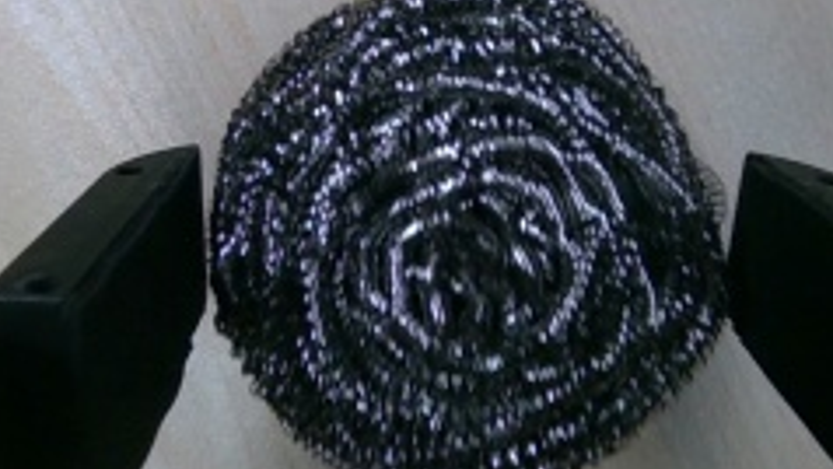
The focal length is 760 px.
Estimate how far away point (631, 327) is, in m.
0.08
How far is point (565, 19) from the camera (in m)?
0.08
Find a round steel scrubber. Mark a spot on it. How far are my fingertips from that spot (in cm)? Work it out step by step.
Where the fingertips would meet: at (450, 180), depth ≈ 11.2 cm
Round steel scrubber: at (467, 232), depth ≈ 7.7 cm
Ahead = object depth - fingertip depth = 7.7 - 11.2 = -3.5 cm
Right of the fingertips ≈ -0.1 cm
Down from the fingertips ≈ 0.3 cm
Distance = √(ahead² + right² + down²) = √((-3.5)² + (-0.1)² + 0.3²) = 3.5 cm
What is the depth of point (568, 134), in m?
0.08
